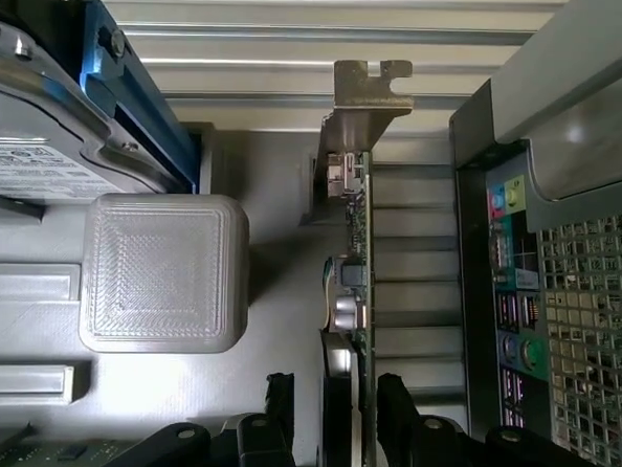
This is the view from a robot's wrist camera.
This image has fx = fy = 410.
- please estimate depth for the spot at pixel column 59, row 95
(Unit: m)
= 0.087
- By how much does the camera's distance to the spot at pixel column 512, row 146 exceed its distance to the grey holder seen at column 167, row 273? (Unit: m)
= 0.106
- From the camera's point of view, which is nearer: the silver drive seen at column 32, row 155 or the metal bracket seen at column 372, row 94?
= metal bracket
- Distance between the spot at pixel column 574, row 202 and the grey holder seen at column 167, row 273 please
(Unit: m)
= 0.143
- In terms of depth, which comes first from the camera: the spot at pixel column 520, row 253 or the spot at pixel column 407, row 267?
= spot at pixel column 520, row 253
